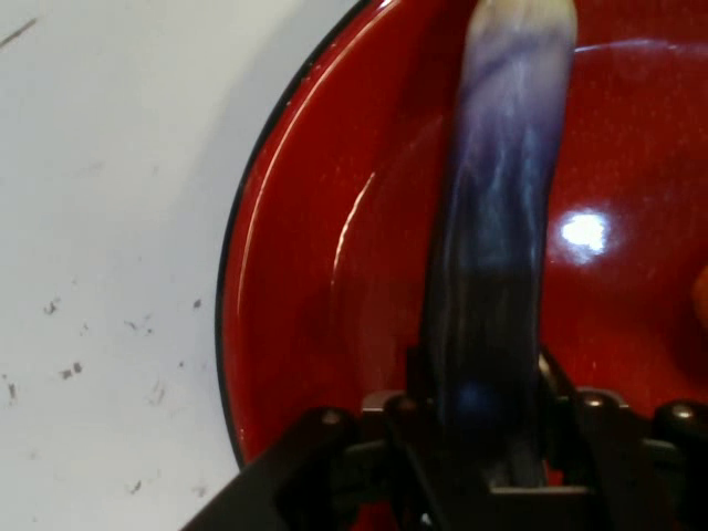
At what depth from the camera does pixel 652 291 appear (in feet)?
0.69

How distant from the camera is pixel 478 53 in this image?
16.2cm

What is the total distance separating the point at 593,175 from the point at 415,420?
0.393 feet

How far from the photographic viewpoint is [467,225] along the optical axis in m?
0.16

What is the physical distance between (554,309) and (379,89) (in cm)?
8.9

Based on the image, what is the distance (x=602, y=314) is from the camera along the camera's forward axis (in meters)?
0.21

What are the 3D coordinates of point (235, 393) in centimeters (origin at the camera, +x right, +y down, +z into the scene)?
(-3.6, 3.9, 20.4)

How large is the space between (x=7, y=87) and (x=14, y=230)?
0.05 meters

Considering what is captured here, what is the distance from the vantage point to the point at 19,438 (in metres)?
0.25

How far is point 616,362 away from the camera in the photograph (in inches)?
8.40

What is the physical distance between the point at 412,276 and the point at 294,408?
0.190 ft

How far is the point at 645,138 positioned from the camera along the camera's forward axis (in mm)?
209

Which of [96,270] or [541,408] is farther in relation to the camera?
[96,270]

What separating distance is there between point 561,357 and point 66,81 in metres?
0.20

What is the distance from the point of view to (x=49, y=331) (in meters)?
0.25

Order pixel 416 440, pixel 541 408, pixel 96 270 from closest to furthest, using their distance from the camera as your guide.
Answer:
pixel 416 440 → pixel 541 408 → pixel 96 270

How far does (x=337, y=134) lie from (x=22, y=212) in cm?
12.5

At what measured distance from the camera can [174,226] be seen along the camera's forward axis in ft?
0.78

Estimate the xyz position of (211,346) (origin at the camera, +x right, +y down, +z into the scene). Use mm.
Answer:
(-51, 29, 238)

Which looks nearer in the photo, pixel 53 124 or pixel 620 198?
pixel 620 198

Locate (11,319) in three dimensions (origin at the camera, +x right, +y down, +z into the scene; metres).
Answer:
(-0.127, 0.020, 0.251)

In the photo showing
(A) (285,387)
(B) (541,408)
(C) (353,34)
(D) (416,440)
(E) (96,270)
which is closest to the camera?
(D) (416,440)

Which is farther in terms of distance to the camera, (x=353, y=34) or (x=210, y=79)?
(x=210, y=79)
